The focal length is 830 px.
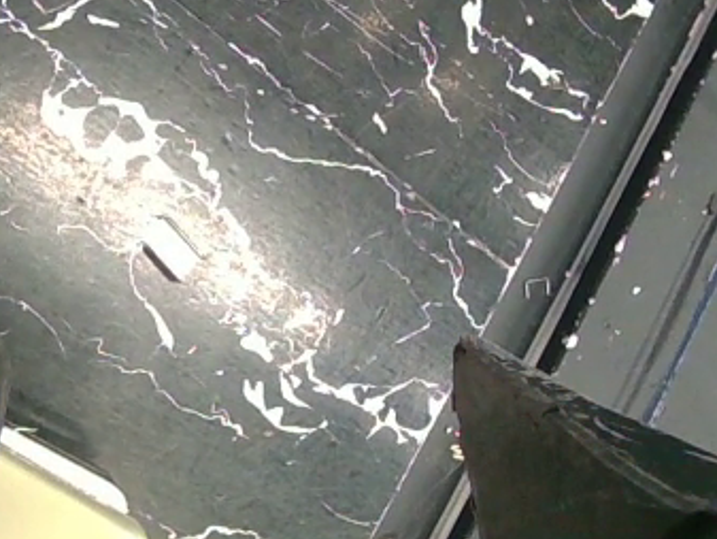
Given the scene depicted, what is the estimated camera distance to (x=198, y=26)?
0.290m

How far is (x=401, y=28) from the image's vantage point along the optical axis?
33.3 centimetres

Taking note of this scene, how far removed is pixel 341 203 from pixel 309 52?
0.059 metres

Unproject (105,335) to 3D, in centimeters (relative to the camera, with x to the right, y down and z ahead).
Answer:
(-8.9, 2.3, 28.2)

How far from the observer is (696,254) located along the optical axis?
0.422 m

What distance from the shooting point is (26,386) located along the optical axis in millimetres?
270

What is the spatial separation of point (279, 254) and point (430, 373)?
0.283 ft

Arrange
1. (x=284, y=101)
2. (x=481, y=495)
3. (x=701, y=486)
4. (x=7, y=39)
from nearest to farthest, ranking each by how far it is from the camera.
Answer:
1. (x=701, y=486)
2. (x=481, y=495)
3. (x=7, y=39)
4. (x=284, y=101)

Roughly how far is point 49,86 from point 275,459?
0.529 feet

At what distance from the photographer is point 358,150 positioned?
0.327 meters

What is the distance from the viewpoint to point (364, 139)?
32.8 cm

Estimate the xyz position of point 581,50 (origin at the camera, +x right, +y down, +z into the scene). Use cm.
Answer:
(9.7, -9.7, 38.0)

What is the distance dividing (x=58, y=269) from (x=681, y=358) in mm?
298

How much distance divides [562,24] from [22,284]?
253mm

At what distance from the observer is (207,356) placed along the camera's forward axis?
30.2 cm

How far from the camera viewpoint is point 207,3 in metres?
0.291

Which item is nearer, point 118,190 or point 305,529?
point 118,190

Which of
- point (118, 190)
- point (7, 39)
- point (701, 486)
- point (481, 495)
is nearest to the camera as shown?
point (701, 486)

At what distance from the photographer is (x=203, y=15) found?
291mm

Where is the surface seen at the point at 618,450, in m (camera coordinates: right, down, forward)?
(0.029, 0.020, 0.099)

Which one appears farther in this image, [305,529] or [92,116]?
[305,529]

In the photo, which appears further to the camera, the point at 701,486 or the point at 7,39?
the point at 7,39

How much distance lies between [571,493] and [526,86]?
0.940 ft
